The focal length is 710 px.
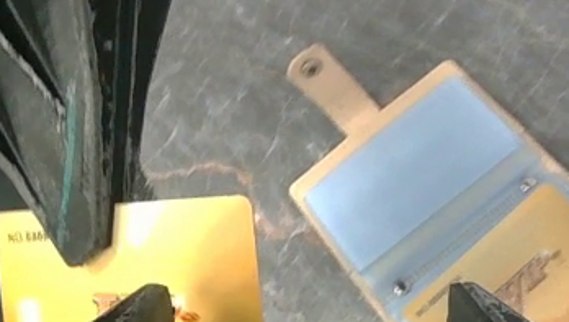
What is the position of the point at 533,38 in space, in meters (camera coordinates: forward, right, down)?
(0.340, 0.121, -0.059)

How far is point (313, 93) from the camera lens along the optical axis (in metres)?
0.379

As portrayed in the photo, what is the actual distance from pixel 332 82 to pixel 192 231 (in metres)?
0.227

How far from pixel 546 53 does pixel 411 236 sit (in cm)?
11.0

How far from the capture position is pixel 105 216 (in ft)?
0.560

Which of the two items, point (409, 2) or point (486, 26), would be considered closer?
point (486, 26)

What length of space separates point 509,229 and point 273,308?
117mm

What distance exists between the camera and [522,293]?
0.285 meters

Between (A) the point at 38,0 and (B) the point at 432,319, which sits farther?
(B) the point at 432,319

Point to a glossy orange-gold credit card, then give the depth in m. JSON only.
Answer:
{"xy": [198, 255], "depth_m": 0.161}

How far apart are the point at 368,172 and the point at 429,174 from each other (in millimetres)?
30

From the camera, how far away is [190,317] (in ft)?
0.533

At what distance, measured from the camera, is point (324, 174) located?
0.353 m

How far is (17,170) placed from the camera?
0.580 feet

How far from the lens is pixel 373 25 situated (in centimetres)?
38.1

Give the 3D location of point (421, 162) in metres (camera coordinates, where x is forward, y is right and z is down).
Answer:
(0.329, 0.064, 0.001)

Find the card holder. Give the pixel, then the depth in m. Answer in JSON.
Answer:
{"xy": [443, 178], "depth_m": 0.320}

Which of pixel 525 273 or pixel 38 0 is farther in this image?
pixel 525 273

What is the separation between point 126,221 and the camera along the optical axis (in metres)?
0.171
